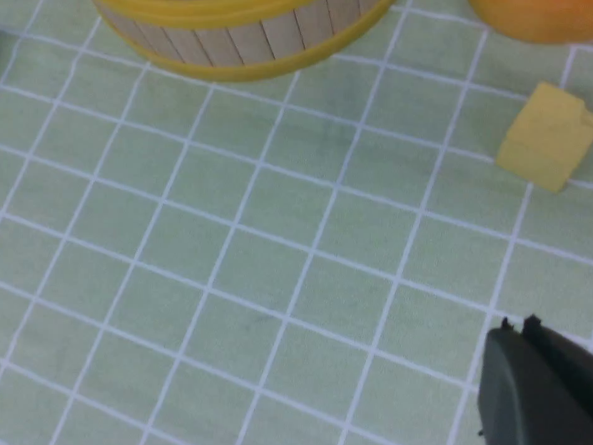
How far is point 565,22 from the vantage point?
11.91 inches

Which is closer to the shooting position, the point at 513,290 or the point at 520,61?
the point at 513,290

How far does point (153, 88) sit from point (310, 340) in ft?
0.667

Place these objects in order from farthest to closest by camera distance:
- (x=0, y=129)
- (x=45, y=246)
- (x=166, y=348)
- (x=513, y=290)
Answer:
(x=0, y=129), (x=45, y=246), (x=166, y=348), (x=513, y=290)

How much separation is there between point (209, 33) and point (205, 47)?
1.6cm

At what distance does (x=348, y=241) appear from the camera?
322mm

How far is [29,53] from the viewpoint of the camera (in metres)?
0.426

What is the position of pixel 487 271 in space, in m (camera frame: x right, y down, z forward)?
(0.101, 0.026, 0.300)

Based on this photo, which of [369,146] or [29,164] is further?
[29,164]

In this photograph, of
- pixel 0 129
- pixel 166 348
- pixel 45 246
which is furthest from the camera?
pixel 0 129

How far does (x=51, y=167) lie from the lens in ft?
1.276

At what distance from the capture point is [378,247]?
0.318 m

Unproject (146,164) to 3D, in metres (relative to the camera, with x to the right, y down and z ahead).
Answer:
(-0.098, -0.038, 0.371)

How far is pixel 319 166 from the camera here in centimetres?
34.2

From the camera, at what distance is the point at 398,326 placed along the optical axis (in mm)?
301

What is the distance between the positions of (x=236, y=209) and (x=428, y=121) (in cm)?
12.5

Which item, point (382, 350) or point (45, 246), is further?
point (45, 246)

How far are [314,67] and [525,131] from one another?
0.141 m

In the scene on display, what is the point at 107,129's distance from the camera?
387mm

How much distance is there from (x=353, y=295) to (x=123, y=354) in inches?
5.50

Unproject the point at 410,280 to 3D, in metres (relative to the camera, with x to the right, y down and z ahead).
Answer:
(0.062, 0.031, 0.308)

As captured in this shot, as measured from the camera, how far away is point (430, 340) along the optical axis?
0.970 ft

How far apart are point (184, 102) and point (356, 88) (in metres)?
0.114
